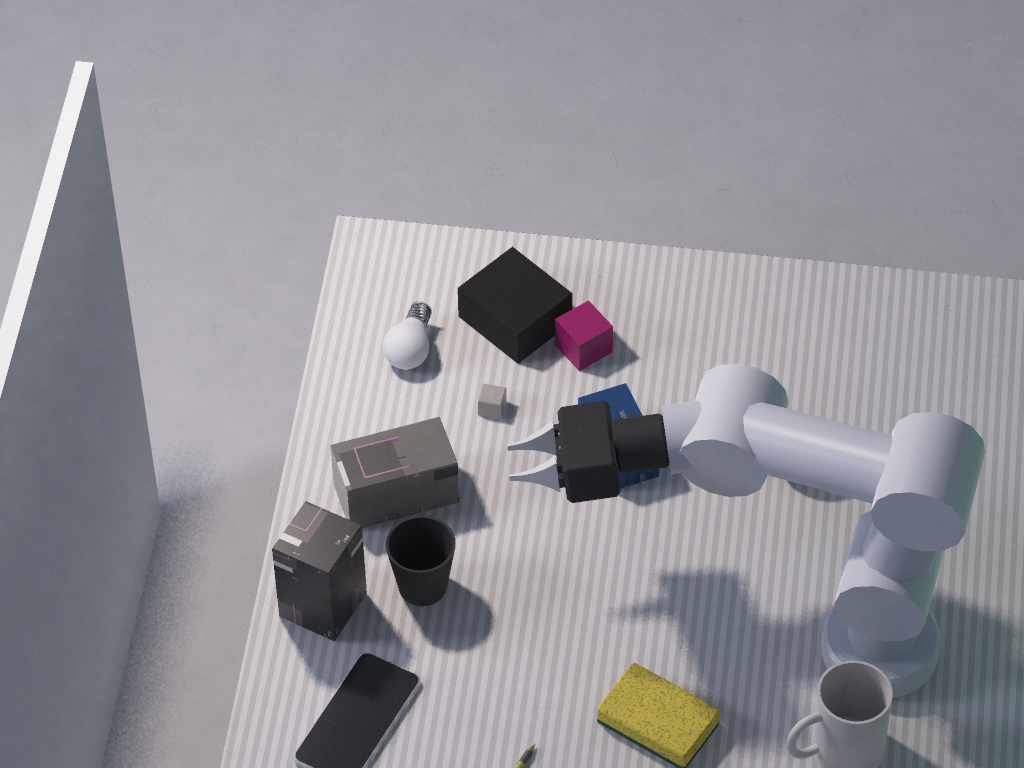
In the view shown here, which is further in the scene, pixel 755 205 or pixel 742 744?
pixel 755 205

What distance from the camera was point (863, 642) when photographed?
3632mm

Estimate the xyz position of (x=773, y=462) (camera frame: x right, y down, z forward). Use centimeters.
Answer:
(26.6, 8.0, 353.2)

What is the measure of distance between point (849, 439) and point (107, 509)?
1.154 m

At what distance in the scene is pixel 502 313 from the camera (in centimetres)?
391.4

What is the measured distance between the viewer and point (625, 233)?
4.920 metres

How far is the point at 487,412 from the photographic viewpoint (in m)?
3.884

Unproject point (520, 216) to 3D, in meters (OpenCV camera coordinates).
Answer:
(0.012, -0.238, 4.941)

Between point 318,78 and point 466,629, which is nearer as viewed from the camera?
point 466,629

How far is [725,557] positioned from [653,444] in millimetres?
243

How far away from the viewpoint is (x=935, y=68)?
511.0 centimetres

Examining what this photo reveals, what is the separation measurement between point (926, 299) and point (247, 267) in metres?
1.236

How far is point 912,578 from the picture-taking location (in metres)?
3.523

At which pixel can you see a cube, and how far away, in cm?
[583,335], 390.2 cm

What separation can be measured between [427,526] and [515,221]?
4.199ft

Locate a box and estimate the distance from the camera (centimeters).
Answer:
[319,570], 361.1 centimeters

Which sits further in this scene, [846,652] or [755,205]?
[755,205]

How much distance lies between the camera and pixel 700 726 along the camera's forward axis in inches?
142.01

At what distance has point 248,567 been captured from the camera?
4572mm
